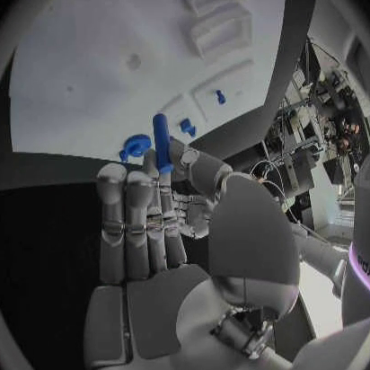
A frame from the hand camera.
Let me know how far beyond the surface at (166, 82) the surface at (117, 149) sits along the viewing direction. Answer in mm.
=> Depth difference is 93 millimetres.
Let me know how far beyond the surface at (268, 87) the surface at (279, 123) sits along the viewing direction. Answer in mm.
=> Depth difference is 756 millimetres.
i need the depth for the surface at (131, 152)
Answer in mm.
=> 250 millimetres or so.
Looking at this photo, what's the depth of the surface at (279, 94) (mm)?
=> Depth: 230 millimetres.
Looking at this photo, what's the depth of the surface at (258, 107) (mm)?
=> Depth: 273 millimetres.
